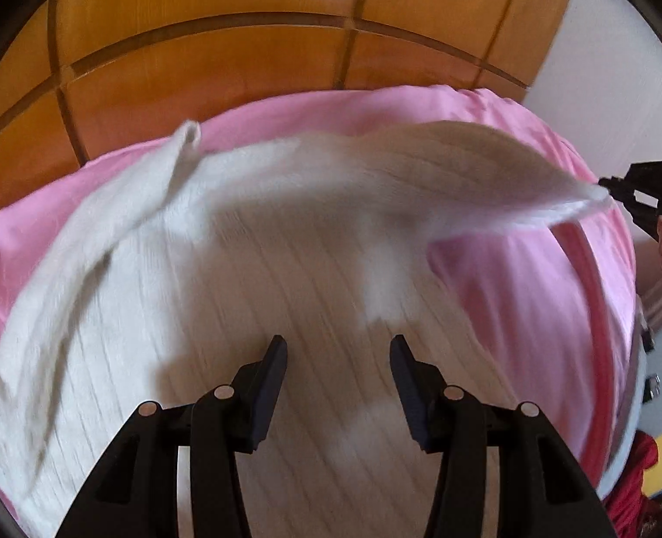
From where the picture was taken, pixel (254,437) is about 6.2 cm away.
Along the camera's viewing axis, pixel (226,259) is 14.3 cm out.
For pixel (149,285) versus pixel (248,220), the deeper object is pixel (248,220).
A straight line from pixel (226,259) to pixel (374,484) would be 13.8 cm long.
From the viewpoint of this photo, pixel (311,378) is 11.9 cm away.
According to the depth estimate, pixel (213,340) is 12.0 cm from the camera.
